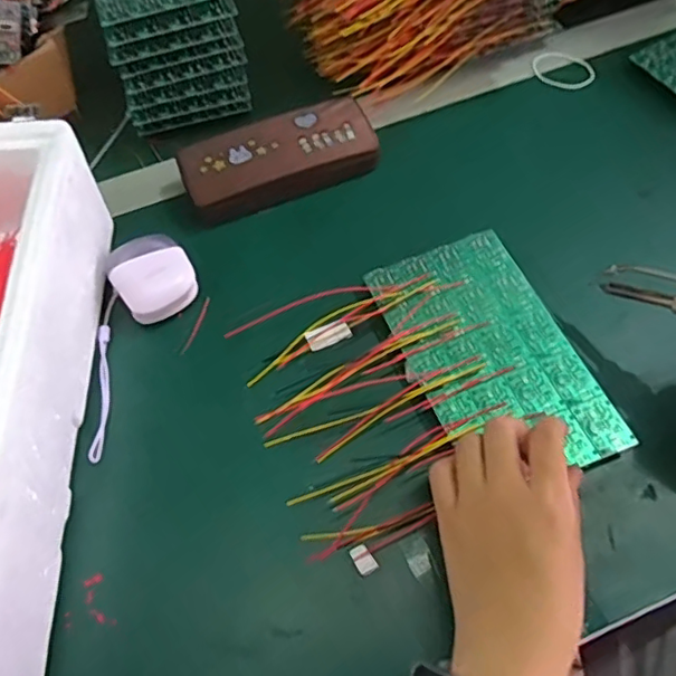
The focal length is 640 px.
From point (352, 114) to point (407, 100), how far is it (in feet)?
0.282

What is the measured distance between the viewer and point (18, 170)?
413 mm

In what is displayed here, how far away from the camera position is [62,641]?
35.4 cm

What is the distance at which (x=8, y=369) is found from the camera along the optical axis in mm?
315

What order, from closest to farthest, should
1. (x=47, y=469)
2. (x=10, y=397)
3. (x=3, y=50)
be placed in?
(x=10, y=397) < (x=47, y=469) < (x=3, y=50)

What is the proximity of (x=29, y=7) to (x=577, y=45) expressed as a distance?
472 mm

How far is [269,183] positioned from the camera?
488mm

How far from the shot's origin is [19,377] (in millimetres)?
318

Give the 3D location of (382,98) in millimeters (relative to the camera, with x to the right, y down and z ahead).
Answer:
(38, -213, 563)

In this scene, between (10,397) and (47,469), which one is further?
(47,469)

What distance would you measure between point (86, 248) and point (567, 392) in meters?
0.330

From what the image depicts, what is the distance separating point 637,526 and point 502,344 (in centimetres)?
13.2

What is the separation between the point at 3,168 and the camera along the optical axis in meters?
0.411

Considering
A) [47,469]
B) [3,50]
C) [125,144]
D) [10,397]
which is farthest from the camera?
[125,144]

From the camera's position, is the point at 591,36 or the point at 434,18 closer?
the point at 434,18

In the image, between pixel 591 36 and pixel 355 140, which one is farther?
pixel 591 36

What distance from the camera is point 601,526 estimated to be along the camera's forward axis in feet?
1.285

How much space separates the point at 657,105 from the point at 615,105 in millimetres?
33

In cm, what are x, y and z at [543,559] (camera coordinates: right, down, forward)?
(9.7, 10.6, 31.7)

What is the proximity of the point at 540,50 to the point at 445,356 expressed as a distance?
339 millimetres

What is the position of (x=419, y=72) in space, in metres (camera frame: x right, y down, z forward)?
(0.071, -0.236, 0.565)

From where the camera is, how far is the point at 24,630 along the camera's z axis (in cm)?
31.6

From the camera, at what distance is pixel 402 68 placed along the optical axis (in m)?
0.563
